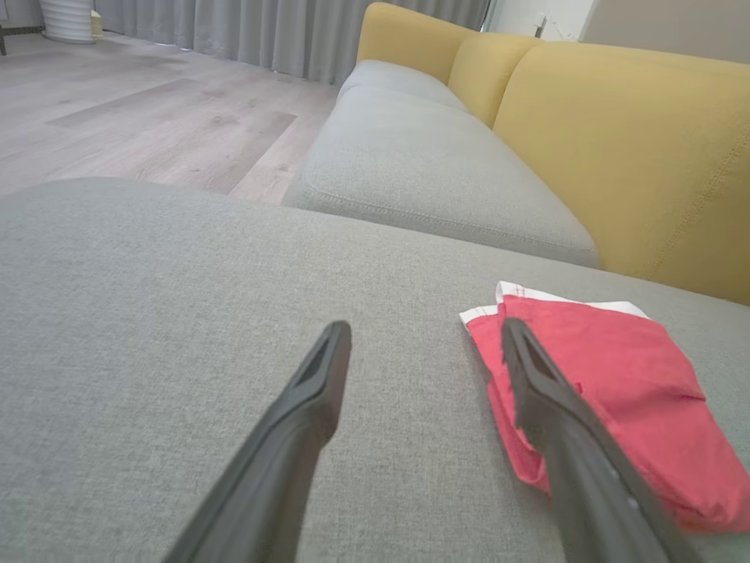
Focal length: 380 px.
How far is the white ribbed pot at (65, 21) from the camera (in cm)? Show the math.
True size ≈ 26.4 cm
Opposite edges: (44, 21), (90, 21)
Size in the image = 90 - 44 = 46 px
Depth = focal length · true size / size in the image = 380 · 26.4 / 46 = 218.1 cm
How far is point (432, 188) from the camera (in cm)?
63.3
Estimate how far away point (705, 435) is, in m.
0.223
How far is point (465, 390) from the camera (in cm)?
24.4
